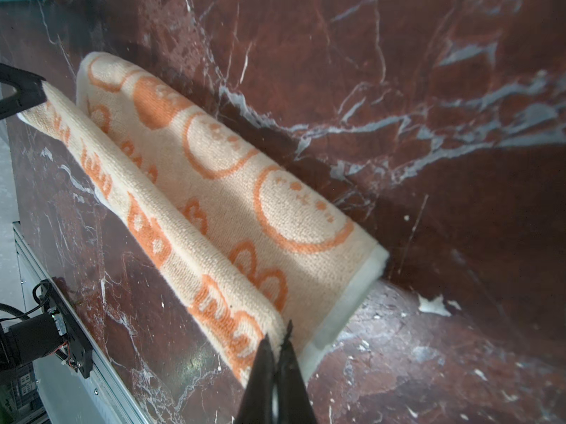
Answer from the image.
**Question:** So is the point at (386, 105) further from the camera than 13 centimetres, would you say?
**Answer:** No

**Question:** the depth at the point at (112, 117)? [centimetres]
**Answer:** Its depth is about 16.6 centimetres.

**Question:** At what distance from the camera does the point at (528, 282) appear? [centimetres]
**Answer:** Estimated at 9.0 centimetres.

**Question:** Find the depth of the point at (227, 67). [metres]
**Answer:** That's 0.144 metres.

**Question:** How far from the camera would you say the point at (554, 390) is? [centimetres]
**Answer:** The point at (554, 390) sits about 9.1 centimetres away.

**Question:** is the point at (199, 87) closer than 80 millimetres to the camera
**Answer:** No

